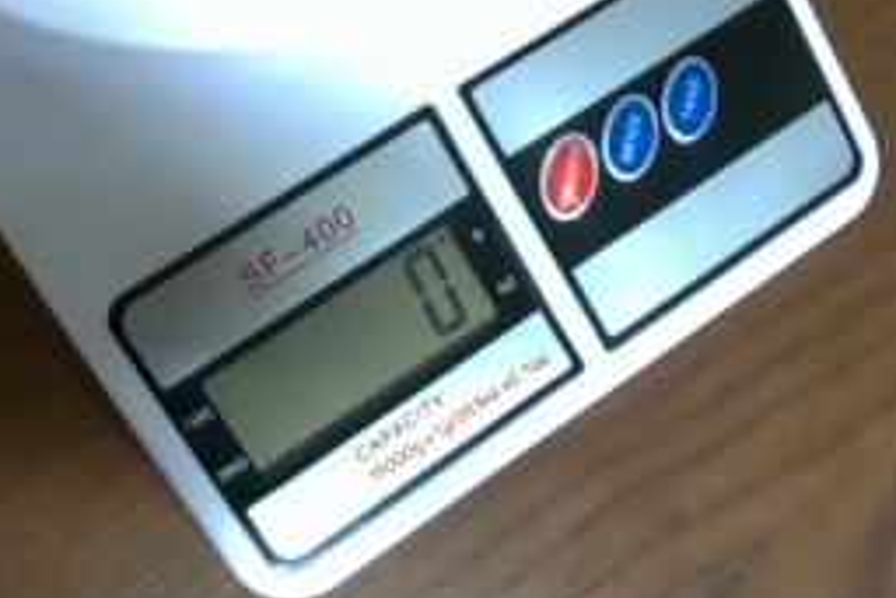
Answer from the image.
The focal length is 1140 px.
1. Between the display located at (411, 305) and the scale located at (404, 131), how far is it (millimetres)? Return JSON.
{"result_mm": 30}
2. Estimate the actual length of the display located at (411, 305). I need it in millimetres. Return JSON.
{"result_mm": 51}
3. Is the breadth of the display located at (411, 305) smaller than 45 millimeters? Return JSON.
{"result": true}
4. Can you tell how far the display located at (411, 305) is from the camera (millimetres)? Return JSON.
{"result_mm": 202}
